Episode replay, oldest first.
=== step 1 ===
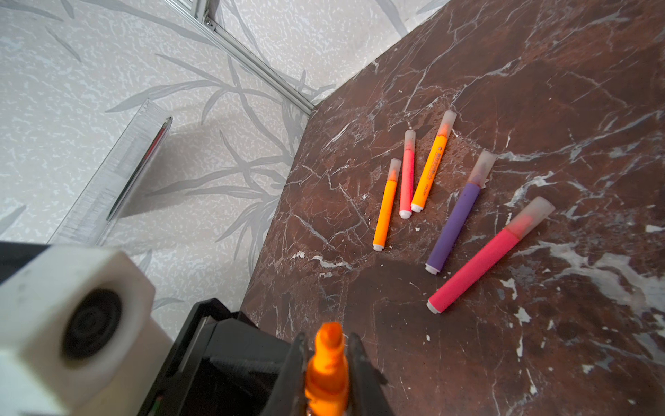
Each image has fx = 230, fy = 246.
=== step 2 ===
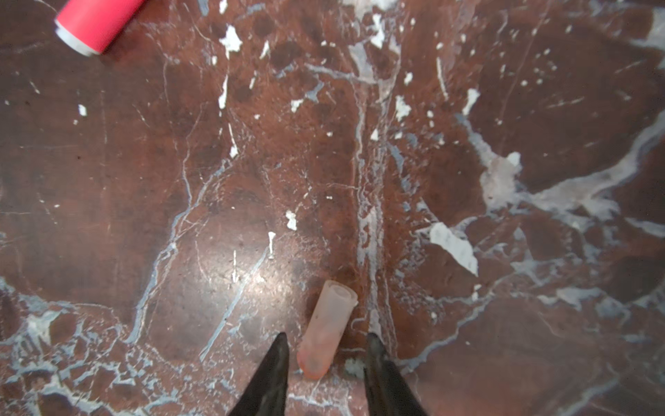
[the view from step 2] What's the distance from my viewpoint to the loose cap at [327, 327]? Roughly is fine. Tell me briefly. About 10 cm.
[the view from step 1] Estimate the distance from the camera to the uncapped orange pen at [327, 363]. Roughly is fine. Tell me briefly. The depth is 7 cm.
